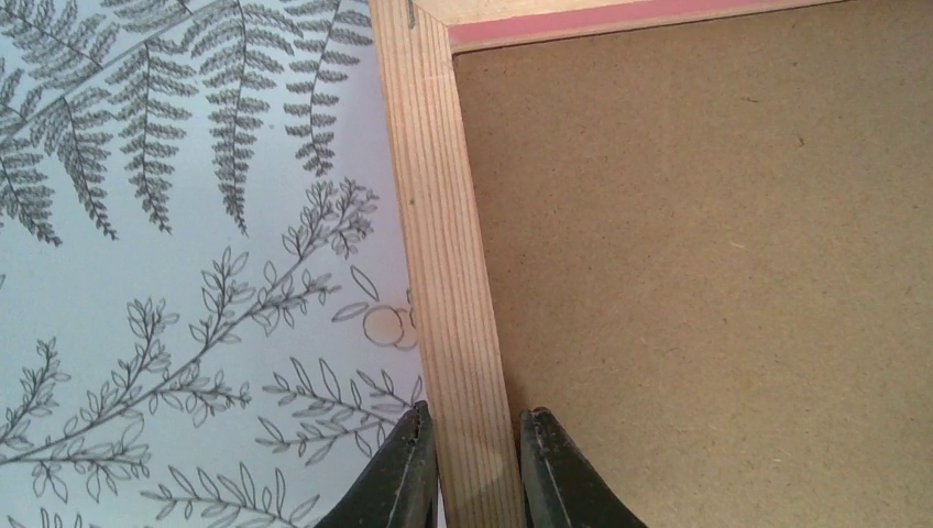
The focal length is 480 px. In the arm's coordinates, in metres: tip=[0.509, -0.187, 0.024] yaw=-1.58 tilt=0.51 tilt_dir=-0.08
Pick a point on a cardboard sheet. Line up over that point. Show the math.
Cardboard sheet: at (701, 154)
Spot straight below the gripper: (477, 434)
Error right in the picture: about 0.052 m
Error up in the picture: about 0.059 m
Picture right, in the arm's axes = (cos(yaw), sin(yaw)) = (cos(-1.58), sin(-1.58)) = (-0.009, -1.000)
Picture up, in the arm's axes = (-sin(yaw), cos(yaw)) = (1.000, -0.009)
Move = error right * picture right + error up * picture up = 0.052 * (-0.009, -1.000) + 0.059 * (1.000, -0.009) = (0.059, -0.053) m
New position = tip + move = (0.509, -0.187) + (0.059, -0.053) = (0.568, -0.240) m
Length of the move = sqrt(0.059^2 + (-0.053)^2) = 0.079 m
Lined up to begin with (within 0.02 m)? 0.079 >= 0.02, so no
